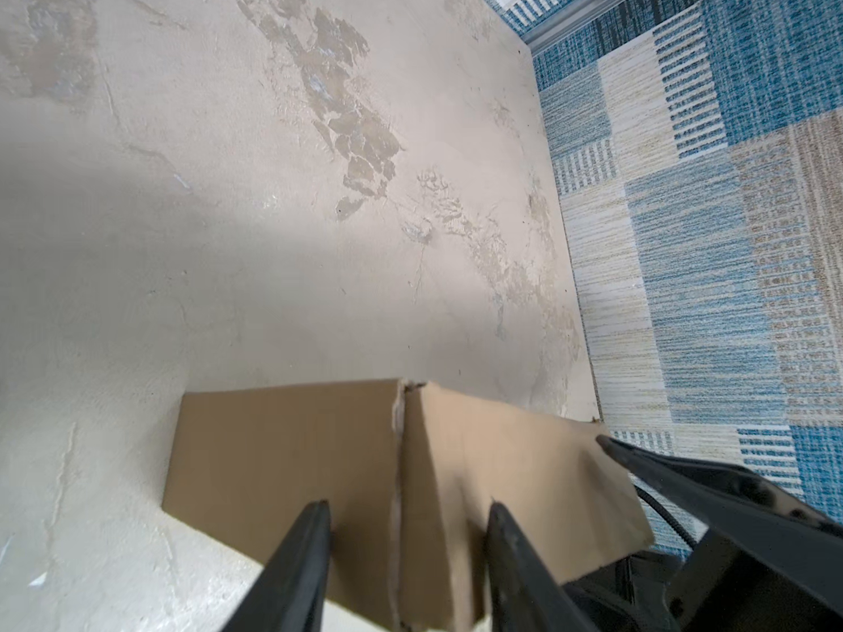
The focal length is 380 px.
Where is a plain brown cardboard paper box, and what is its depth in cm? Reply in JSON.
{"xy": [409, 454], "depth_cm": 9.0}
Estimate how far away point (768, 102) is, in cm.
54.5
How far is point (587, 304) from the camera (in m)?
0.728
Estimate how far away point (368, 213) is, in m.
0.314
